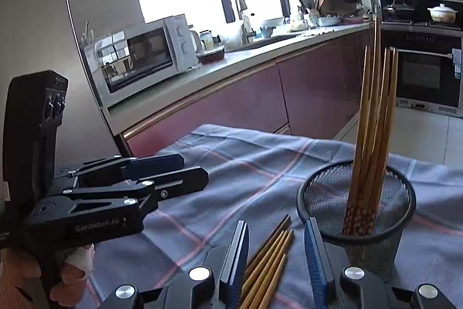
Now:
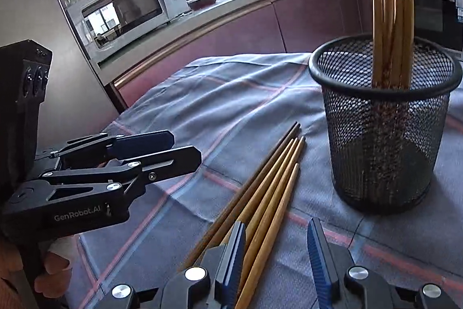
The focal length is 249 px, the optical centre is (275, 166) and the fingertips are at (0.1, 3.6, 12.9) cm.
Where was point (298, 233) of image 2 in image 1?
out of view
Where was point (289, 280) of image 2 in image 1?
out of view
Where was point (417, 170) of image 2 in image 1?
[378, 269]
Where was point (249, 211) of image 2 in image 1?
[246, 287]
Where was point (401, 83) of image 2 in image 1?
[369, 209]
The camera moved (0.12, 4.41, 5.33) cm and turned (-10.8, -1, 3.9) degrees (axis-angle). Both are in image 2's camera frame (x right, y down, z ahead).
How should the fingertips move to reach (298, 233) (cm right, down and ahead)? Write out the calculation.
Match in image 1: out of view, so can't triangulate
Depth: about 16.4 cm
Right of the camera = (x - centre x) * depth / focal length = (298 - 275) * 16.4 / 249 = 1.5 cm
Down from the camera = (y - centre y) * depth / focal length = (233 - 166) * 16.4 / 249 = 4.4 cm
Offset = (right, down, depth) - fingertips = (1.5, 4.4, 16.4) - (0.1, 3.6, 12.9) = (1.4, 0.8, 3.5) cm
Between the fingers? no
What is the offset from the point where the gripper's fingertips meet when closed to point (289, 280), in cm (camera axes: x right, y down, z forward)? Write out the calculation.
Match in image 1: out of view, so can't triangulate
Depth: about 14.3 cm
Right of the camera: about 0.9 cm
Down from the camera: about 7.1 cm
Offset = (right, down, depth) - fingertips = (0.9, 7.1, 14.3) - (0.1, 3.6, 12.9) = (0.8, 3.5, 1.4) cm
Between the fingers? no
